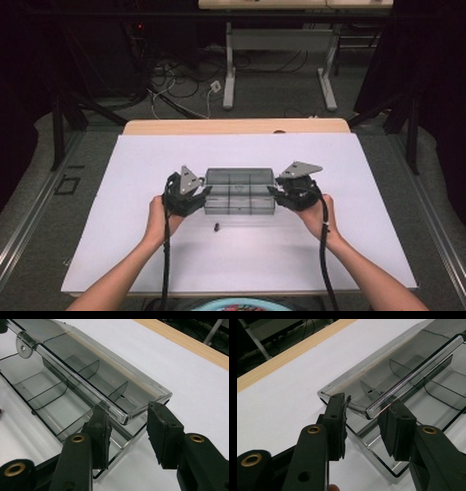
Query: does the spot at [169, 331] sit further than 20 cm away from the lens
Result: Yes.
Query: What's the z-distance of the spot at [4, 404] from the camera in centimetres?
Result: 20.6 cm.
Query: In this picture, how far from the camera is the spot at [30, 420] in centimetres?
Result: 19.8 cm.
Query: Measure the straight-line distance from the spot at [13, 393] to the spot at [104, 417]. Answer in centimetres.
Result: 19.3 cm.
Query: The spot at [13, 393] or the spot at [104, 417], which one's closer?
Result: The spot at [104, 417].
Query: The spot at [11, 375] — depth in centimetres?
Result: 23.4 cm.
